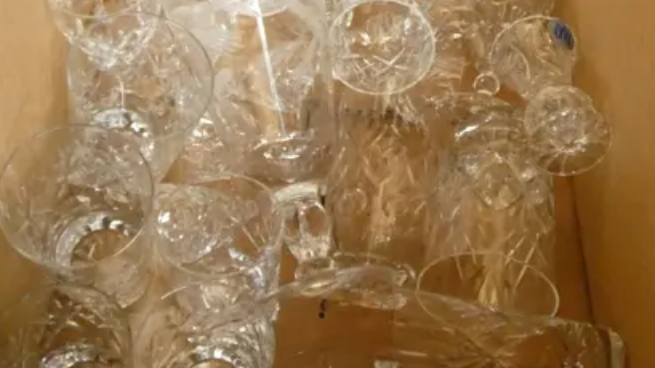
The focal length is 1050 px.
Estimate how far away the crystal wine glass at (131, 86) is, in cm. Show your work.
Opposite edges: (155, 15), (157, 178)
True size ≈ 10.2 cm
Apparent size = sqrt((157 - 155)^2 + (178 - 15)^2) = 163 px
Depth = focal length * true size / apparent size = 1050 * 10.2 / 163 = 65.7 cm
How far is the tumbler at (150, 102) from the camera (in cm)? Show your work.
Opposite edges: (154, 15), (154, 176)
True size ≈ 10.1 cm
Apparent size = 176 - 15 = 161 px
Depth = focal length * true size / apparent size = 1050 * 10.1 / 161 = 65.9 cm
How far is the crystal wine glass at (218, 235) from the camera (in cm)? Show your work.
Opposite edges: (154, 235), (281, 235)
True size ≈ 7.2 cm
Apparent size = 281 - 154 = 127 px
Depth = focal length * true size / apparent size = 1050 * 7.2 / 127 = 59.5 cm
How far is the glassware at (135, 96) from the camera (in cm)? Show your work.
Opposite edges: (154, 15), (154, 177)
True size ≈ 10.1 cm
Apparent size = 177 - 15 = 162 px
Depth = focal length * true size / apparent size = 1050 * 10.1 / 162 = 65.5 cm
